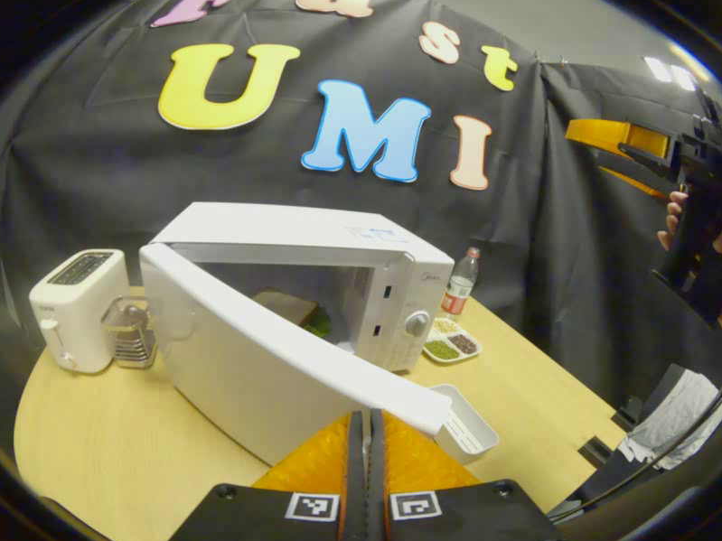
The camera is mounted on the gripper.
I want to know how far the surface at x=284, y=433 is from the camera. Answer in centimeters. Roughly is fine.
20 cm
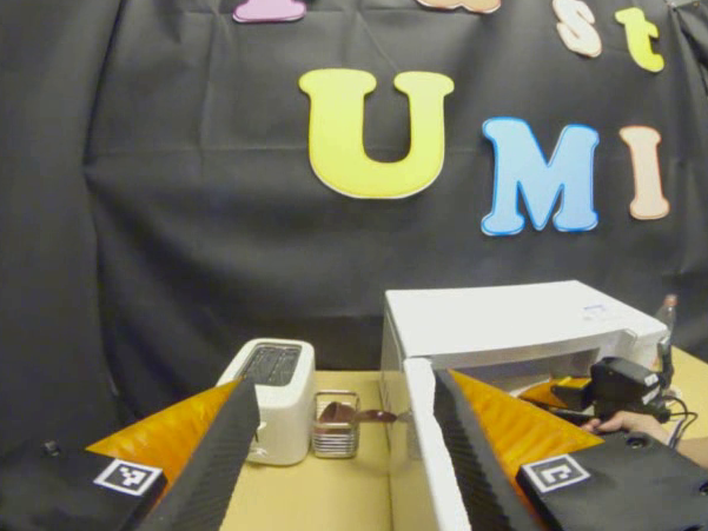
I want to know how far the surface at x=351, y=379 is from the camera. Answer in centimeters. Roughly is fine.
82 cm
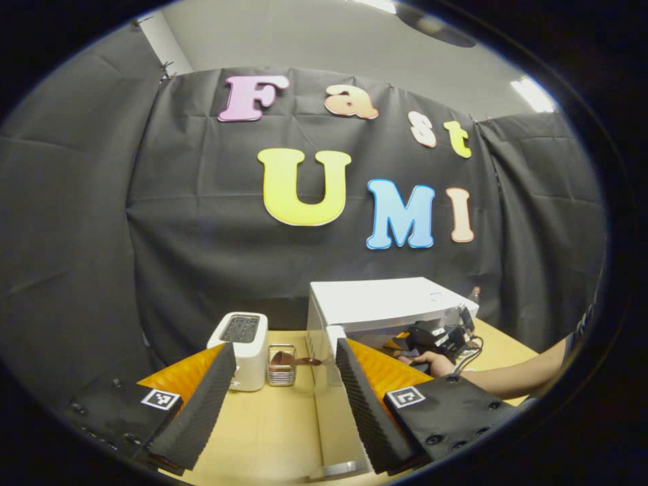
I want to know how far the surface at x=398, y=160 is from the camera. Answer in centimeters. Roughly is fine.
86 cm
